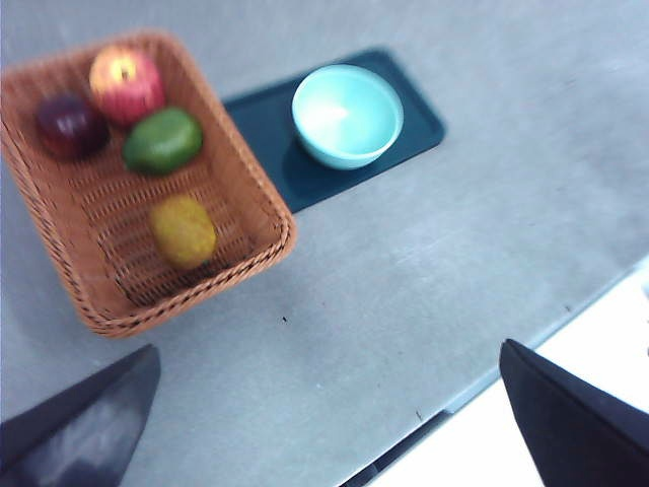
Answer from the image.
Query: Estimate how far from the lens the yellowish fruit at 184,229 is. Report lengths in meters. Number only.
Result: 0.414
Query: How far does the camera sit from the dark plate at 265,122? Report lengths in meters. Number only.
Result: 0.551
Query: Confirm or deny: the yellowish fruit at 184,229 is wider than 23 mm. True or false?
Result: True
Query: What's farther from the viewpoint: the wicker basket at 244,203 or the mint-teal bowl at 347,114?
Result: mint-teal bowl
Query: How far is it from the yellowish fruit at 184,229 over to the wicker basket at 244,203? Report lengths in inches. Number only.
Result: 2.8
